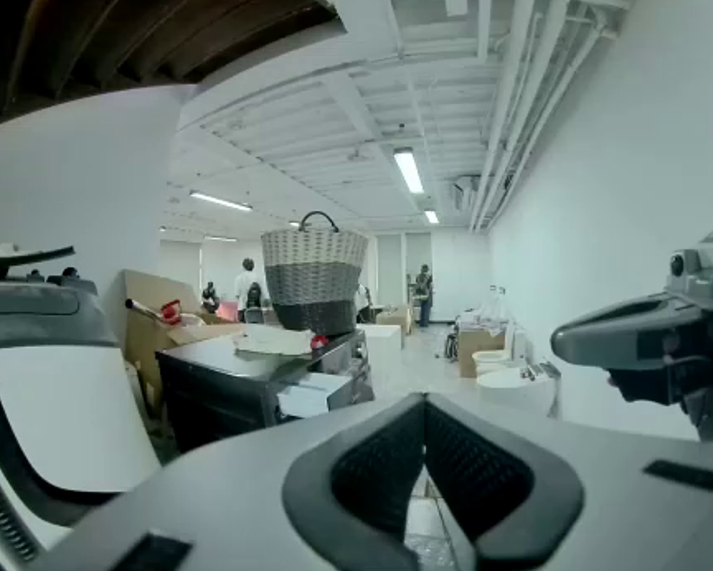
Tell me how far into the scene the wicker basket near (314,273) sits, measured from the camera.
3.0 ft

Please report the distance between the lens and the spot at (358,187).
13.3 ft

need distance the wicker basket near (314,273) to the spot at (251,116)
7.3 ft

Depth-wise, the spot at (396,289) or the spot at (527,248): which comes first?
the spot at (527,248)

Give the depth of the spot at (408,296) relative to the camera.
15.8 ft

